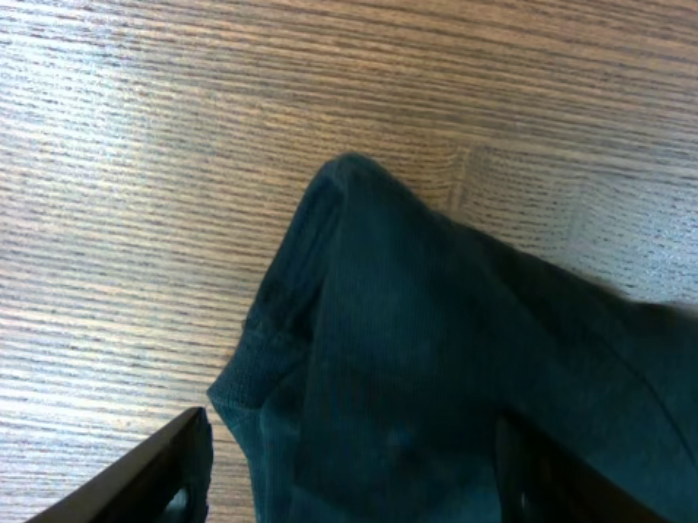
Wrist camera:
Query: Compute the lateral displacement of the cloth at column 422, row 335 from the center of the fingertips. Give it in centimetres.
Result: right: 1.7
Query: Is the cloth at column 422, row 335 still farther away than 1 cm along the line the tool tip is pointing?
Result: yes
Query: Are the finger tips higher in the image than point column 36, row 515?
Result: yes
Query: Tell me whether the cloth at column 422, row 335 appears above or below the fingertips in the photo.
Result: above
